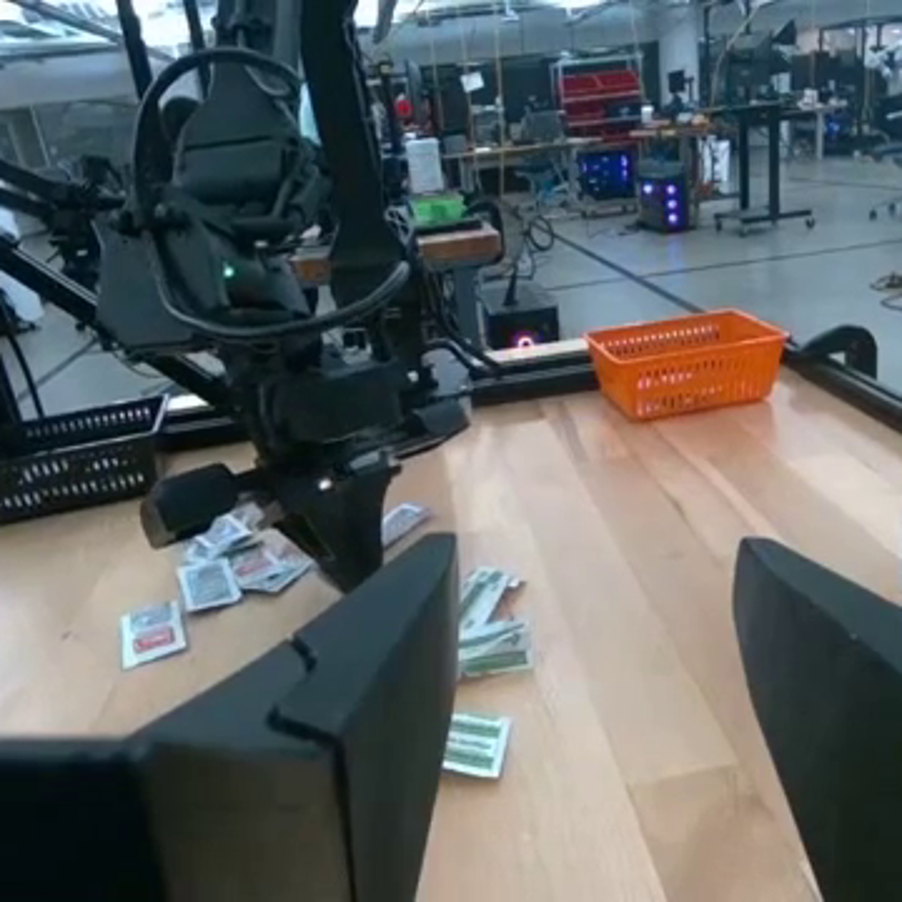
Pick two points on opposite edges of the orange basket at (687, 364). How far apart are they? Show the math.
True span ≈ 15.7 cm
Opposite edges: (601, 379), (784, 349)
Span in pixels = √((784 − 601)² + (379 − 349)²) = 185 px
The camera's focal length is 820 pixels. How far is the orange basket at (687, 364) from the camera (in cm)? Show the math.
Distance from the camera = focal length × true span / span in pixels = 820 × 15.7 / 185 = 69.6 cm
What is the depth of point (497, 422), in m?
0.730
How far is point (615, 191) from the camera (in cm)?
476.9
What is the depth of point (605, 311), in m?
3.321
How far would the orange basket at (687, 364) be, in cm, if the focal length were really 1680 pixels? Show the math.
Distance from the camera = focal length × true span / span in pixels = 1680 × 15.7 / 185 = 142.6 cm
